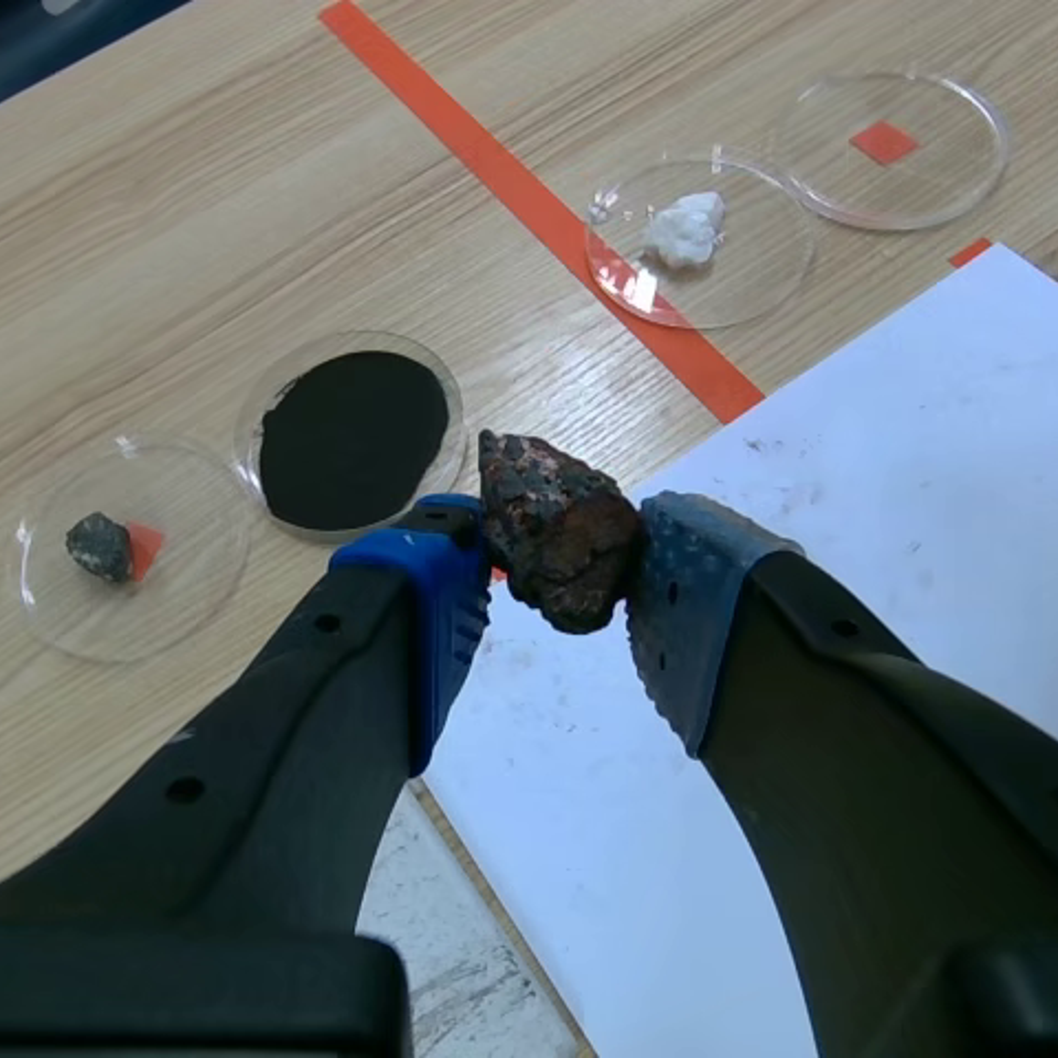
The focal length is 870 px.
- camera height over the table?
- 274 millimetres
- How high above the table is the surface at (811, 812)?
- 165 millimetres
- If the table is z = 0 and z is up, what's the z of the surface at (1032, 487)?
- 0 millimetres
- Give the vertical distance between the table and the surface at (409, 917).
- 15 millimetres
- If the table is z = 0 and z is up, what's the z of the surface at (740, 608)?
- 161 millimetres
